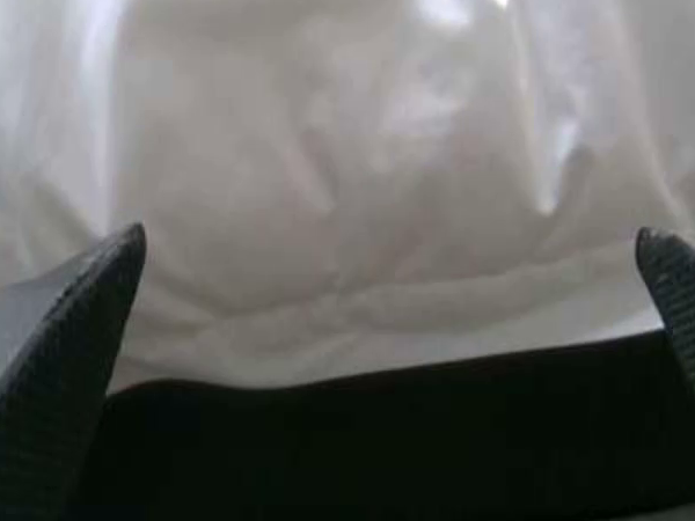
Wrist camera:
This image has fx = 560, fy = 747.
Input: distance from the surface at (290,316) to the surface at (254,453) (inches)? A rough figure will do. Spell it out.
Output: three inches
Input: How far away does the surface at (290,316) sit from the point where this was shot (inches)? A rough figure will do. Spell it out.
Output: nine inches
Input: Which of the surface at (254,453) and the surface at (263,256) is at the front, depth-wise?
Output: the surface at (263,256)
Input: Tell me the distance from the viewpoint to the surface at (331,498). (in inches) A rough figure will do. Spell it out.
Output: twelve inches
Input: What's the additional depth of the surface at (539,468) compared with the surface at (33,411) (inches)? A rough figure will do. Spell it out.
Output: nine inches
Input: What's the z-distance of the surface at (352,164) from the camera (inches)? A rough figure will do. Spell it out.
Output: eight inches
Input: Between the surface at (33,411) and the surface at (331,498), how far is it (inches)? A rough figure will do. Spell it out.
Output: nine inches
